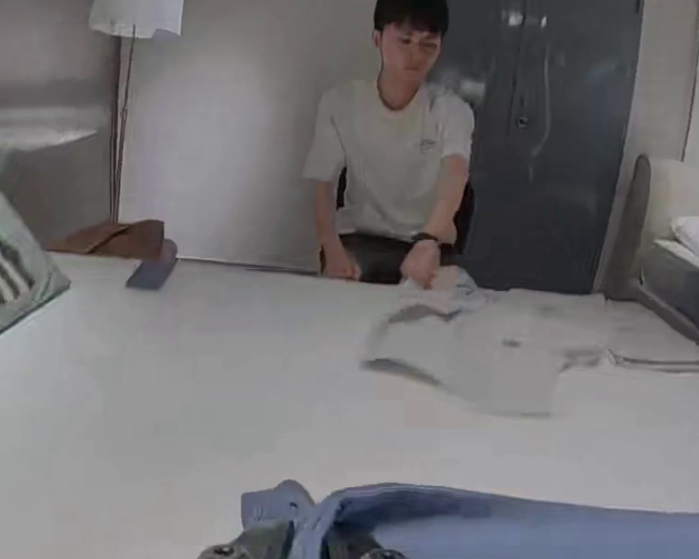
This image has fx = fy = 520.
> Estimate how far from the lens point x=503, y=228 is. Write numbers in words.
two hundred eighty-two centimetres
> Does the gap between the lens and point x=384, y=87 exceed 300 centimetres? Yes or no?
no
> How far from the camera would you say point x=178, y=416 is? Write numbers in words.
sixty-three centimetres
> Length of the straight line joining point x=384, y=87 and point x=503, y=228? Write numbers in words.
one hundred sixty-six centimetres
> Looking at this photo, what's the depth of point x=629, y=154? Write numbers in words.
two hundred sixty-nine centimetres
> Please tell me the depth of point x=161, y=104 as seen from the camera. Write numbers in words.
two hundred forty-three centimetres
> Estimate the camera's range to point x=204, y=110. Write numbers in words.
two hundred forty-six centimetres
